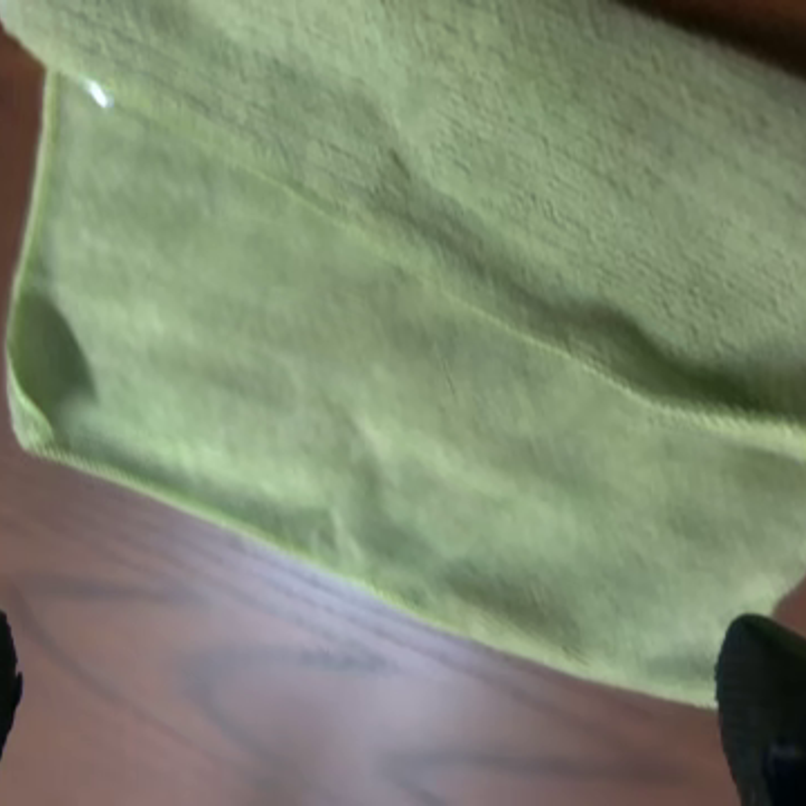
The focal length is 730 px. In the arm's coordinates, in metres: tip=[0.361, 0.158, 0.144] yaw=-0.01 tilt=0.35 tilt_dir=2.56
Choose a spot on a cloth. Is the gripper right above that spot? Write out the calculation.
Cloth: pixel (507, 303)
Going straight down, the gripper lands at: (500, 397)
Error right in the image ≈ 0.001 m
Error up in the image ≈ 0.032 m
Image right, in the arm's axes = (cos(yaw), sin(yaw)) = (cos(-0.01), sin(-0.01)) = (1.000, -0.010)
Image up, in the arm's axes = (-sin(yaw), cos(yaw)) = (0.010, 1.000)
Move = error right * image right + error up * image up = 0.001 * (1.000, -0.010) + 0.032 * (0.010, 1.000) = (0.001, 0.032) m
New position = tip + move = (0.361, 0.158) + (0.001, 0.032) = (0.362, 0.190) m
Distance to move = sqrt(0.001^2 + 0.032^2) = 0.032 m
Lined up (within 0.02 m)? 0.032 >= 0.02, so no
